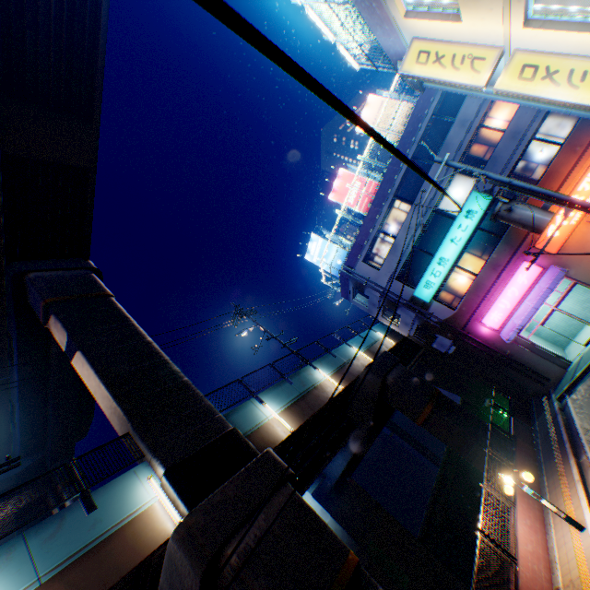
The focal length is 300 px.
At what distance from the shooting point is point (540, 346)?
18.3m

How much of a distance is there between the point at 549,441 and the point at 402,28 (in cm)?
1837

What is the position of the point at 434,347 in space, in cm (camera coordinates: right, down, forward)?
(1100, 410, 2323)

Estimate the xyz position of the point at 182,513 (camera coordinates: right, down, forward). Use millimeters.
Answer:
(-3511, 6779, 9172)

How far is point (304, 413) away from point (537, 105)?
1496cm

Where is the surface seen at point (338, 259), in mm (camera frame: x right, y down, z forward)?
(3957, -3207, 26656)

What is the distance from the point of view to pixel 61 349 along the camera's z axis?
58.9ft

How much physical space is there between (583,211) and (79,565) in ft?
58.1

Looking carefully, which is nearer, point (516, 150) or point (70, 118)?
point (70, 118)

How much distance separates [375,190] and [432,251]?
7.03m

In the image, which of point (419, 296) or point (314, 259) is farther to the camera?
point (314, 259)

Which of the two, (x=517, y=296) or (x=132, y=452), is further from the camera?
(x=517, y=296)

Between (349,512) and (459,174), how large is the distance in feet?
85.2

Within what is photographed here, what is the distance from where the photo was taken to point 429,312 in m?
21.4

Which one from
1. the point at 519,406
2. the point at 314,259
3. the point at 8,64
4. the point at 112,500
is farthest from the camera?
the point at 314,259

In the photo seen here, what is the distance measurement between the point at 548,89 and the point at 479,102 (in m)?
13.9

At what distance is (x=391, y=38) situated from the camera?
9.23 metres

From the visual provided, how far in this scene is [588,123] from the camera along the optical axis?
51.1 ft

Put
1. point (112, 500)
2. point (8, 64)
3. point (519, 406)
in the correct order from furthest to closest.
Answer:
1. point (519, 406)
2. point (8, 64)
3. point (112, 500)

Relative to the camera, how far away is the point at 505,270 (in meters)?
18.5

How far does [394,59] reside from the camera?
10.5 meters

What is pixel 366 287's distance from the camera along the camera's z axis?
24.0 meters

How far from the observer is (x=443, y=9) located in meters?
7.41
